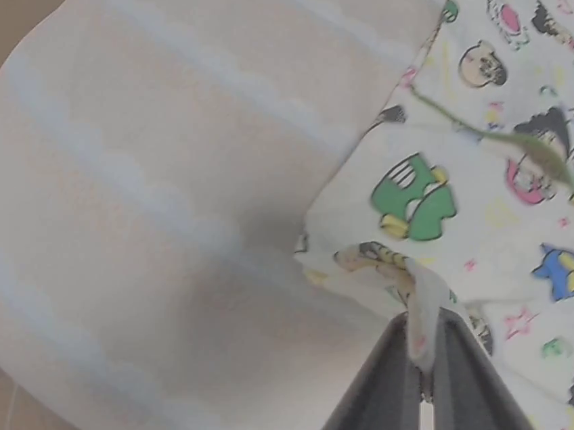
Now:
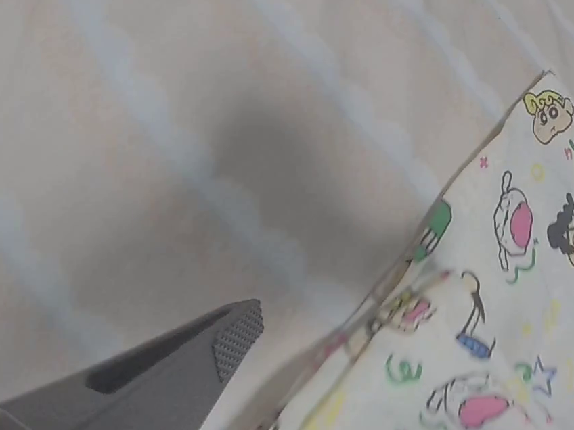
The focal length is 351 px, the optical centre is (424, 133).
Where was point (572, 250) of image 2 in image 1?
[557, 35]
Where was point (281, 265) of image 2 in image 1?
[363, 36]
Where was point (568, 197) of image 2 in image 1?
[540, 3]
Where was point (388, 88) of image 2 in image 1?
out of view
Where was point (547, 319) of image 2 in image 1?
[556, 75]
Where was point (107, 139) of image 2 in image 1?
out of view
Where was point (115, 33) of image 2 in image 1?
out of view
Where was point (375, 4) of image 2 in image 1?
out of view
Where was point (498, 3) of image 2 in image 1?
out of view
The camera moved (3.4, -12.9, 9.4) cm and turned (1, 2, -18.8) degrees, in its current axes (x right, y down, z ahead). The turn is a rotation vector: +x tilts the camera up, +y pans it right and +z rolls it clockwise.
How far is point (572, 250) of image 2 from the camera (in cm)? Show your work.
In image 1: (557, 35)
Lens distortion: too large to triangulate
Depth: about 23.5 cm
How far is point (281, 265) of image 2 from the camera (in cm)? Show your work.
In image 1: (363, 36)
Lens distortion: too large to triangulate
Depth: about 13.8 cm
